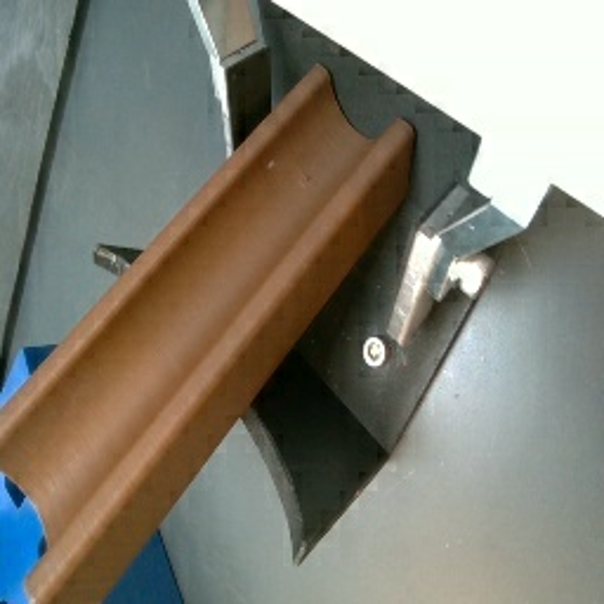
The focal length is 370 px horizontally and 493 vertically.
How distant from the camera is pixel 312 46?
14.6 cm

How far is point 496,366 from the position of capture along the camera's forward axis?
14.0 cm

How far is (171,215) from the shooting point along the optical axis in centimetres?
23.8

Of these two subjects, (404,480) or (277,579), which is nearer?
(404,480)

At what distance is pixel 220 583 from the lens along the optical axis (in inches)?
8.56

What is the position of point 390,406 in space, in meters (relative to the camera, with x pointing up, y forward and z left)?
(-0.032, 0.155, -0.040)

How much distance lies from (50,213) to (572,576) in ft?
1.277

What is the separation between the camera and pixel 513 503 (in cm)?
13.8

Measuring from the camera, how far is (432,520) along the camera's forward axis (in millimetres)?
153

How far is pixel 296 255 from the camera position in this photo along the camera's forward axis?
116mm

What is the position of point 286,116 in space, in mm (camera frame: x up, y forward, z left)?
(54, 140, 3)

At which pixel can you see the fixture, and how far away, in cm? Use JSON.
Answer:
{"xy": [355, 437], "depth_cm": 15.2}

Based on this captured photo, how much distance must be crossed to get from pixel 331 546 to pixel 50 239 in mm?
302

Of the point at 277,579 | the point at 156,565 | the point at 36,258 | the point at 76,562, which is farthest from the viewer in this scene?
the point at 36,258

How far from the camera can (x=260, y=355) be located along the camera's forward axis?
0.116m

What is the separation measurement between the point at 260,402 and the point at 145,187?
171 mm

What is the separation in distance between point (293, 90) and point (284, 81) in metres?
0.031

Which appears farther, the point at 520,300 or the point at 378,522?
the point at 378,522
